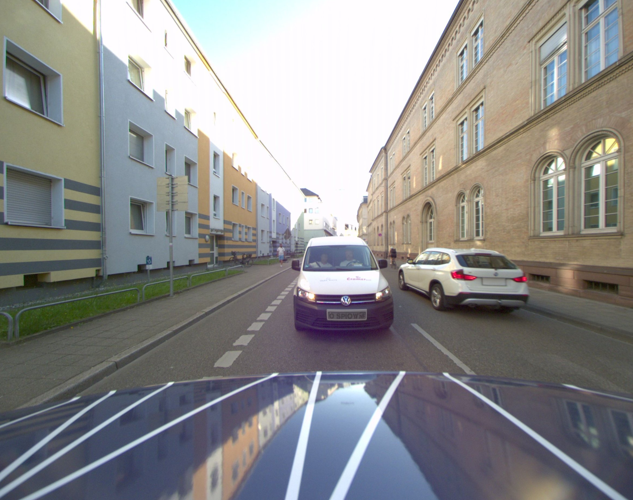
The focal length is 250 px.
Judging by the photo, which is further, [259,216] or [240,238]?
[259,216]

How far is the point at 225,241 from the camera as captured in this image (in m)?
17.0

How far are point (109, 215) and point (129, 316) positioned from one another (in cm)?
442

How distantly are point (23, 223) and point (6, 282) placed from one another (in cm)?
149

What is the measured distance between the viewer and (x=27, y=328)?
447 cm

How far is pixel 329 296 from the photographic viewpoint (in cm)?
399

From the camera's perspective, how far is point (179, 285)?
948cm

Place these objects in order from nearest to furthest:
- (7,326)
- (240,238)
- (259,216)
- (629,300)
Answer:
1. (7,326)
2. (629,300)
3. (240,238)
4. (259,216)

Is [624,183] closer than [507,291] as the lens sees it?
No

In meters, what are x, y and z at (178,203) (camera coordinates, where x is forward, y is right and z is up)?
(7.06, -3.93, 1.31)

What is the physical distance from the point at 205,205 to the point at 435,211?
48.0ft

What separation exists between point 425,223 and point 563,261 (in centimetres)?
1199

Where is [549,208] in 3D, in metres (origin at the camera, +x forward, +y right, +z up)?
(8.40, 8.06, 1.42)

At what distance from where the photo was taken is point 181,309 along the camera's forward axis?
6.43 metres

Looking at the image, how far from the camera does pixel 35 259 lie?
6.14 m

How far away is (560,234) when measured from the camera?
7.94 metres

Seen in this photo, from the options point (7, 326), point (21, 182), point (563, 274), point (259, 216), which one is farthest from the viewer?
point (259, 216)

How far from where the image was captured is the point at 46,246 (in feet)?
20.9

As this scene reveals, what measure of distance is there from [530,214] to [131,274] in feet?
47.6

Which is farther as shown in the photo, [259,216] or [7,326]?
[259,216]

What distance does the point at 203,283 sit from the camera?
32.5 feet

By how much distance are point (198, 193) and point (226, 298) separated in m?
8.26

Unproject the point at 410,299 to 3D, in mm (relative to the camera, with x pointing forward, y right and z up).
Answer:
(7770, 2967, -1575)
